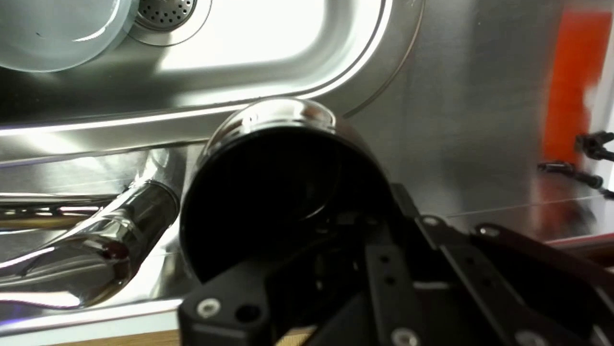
(1) What is the true 3D distance from the point at [109, 110] to the point at [518, 111]?
Solution: 0.435m
(2) Which has the larger distance to the camera, the point at [49, 261] or the point at [109, 110]?
Solution: The point at [109, 110]
(3) Does the gap between the lens and the point at [518, 111] exceed 0.86m? Answer yes or no.
Solution: No
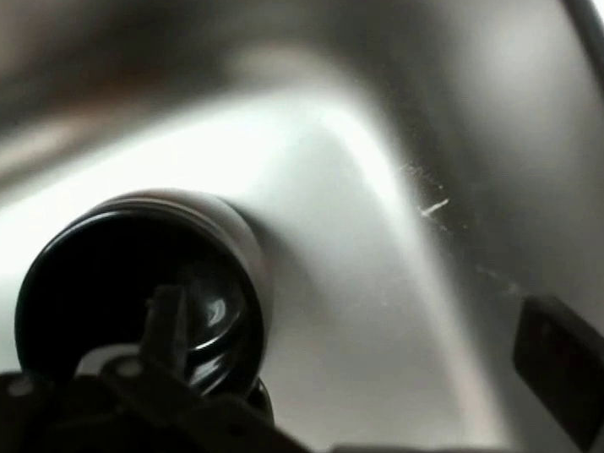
(4) What is the true 3D distance from the point at [345, 121] to the point at [428, 357]?
Solution: 0.128m
(5) Which has the larger distance to the camera, the point at [368, 209] or the point at [568, 405]?
Solution: The point at [368, 209]
(6) Does the gap between the lens and the point at [345, 121] exceed 0.59m? Answer yes or no.
Solution: No
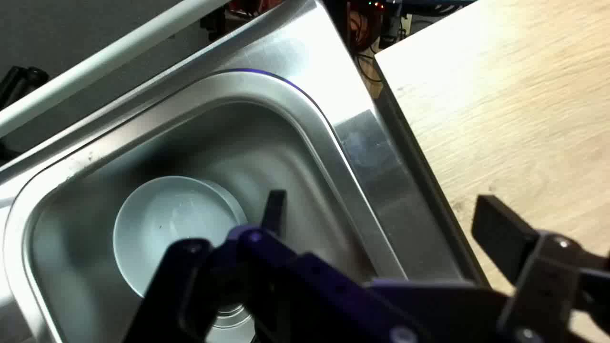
(7) What is the true 3D distance from the point at [401, 108] to the point at [380, 318]?
Solution: 0.292m
(8) Which has the larger distance to the camera, the point at [468, 20] or the point at [99, 159]?
Solution: The point at [99, 159]
(9) Does the gap between the lens and the point at [57, 37] exceed 3m? Answer yes or no.
Solution: No
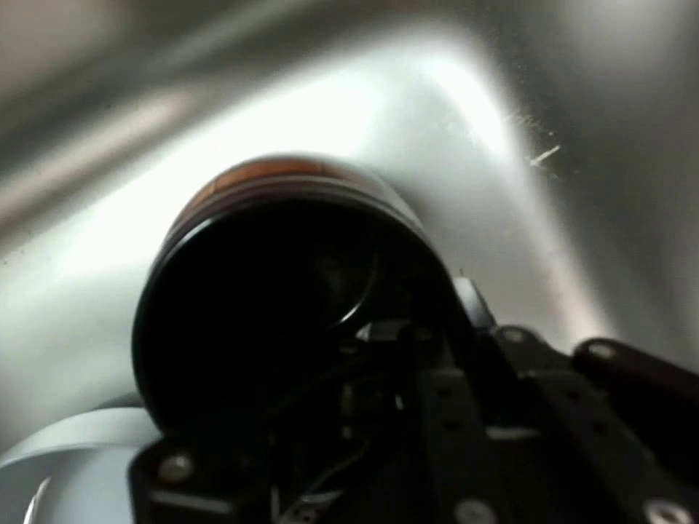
(10) What is the true 3D distance from the point at [464, 52] to the point at [542, 495]?
Solution: 0.222m
(11) Which has the larger distance to the camera, the point at [6, 265] or the point at [542, 495]?
Solution: The point at [6, 265]
(12) Does the gap between the lens and the point at [464, 52] exceed 0.6m? Answer yes or no.
Solution: No
